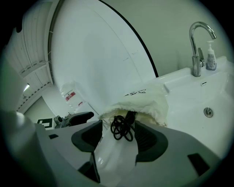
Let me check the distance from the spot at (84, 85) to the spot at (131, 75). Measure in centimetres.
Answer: I get 64.3 centimetres.
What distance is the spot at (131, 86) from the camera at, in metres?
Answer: Depth: 0.414 metres.
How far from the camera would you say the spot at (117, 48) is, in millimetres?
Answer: It's about 305 millimetres away.
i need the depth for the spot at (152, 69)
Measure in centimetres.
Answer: Maybe 28.8 centimetres.
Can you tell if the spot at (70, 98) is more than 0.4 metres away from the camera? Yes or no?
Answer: yes
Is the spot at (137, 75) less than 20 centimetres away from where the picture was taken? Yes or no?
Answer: no
